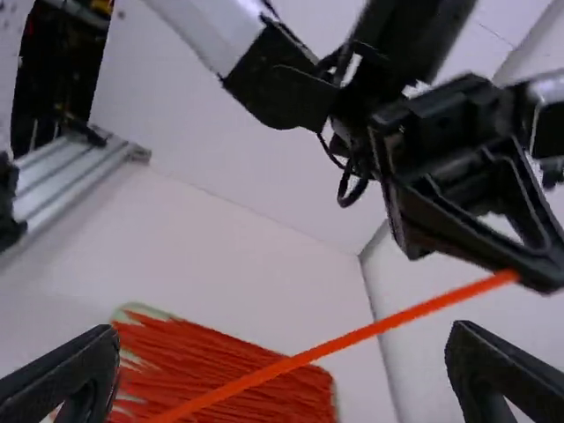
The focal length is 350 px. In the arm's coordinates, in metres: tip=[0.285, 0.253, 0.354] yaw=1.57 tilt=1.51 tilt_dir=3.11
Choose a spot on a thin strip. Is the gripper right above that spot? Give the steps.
Thin strip: pixel (506, 277)
Going straight down, the gripper lands: below the picture
Error right in the picture ≈ 0.095 m
Error up in the picture ≈ 0.051 m
Picture right, in the arm's axes = (cos(yaw), sin(yaw)) = (cos(1.57), sin(1.57)) = (0.001, 1.000)
Picture up, in the arm's axes = (-sin(yaw), cos(yaw)) = (-1.000, 0.001)
Move = error right · picture right + error up · picture up = 0.095 · (0.001, 1.000) + 0.051 · (-1.000, 0.001) = (-0.051, 0.095) m
New position = tip + move = (0.285, 0.253) + (-0.051, 0.095) = (0.234, 0.348) m
Distance to move = √((-0.051)² + 0.095²) = 0.108 m
Lined up (within 0.02 m)? 0.108 ≥ 0.02, so no
